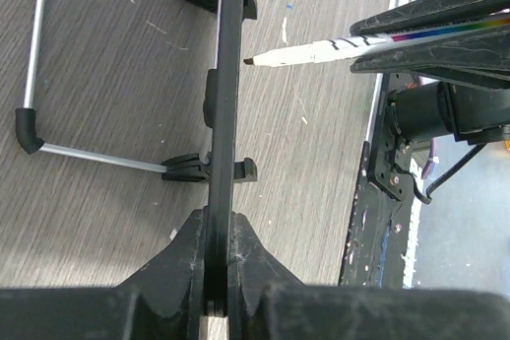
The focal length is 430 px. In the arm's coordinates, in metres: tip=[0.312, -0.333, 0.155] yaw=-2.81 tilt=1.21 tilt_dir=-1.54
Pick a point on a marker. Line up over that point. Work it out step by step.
Marker: pixel (351, 47)
Where the gripper would land: (76, 240)
Offset right in the image ≈ 0.067 m
Offset up in the image ≈ 0.083 m
Image right, in the arm's axes = (cos(yaw), sin(yaw)) = (cos(-2.81), sin(-2.81)) = (-0.946, -0.326)
Image up, in the arm's axes = (-sin(yaw), cos(yaw)) = (0.326, -0.946)
Move = offset right * image right + offset up * image up = 0.067 * (-0.946, -0.326) + 0.083 * (0.326, -0.946) = (-0.036, -0.100) m
New position = tip + move = (0.312, -0.333) + (-0.036, -0.100) = (0.276, -0.433) m
Distance to move = sqrt((-0.036)^2 + (-0.100)^2) = 0.106 m
Lined up to begin with (within 0.02 m)? 0.106 >= 0.02, so no
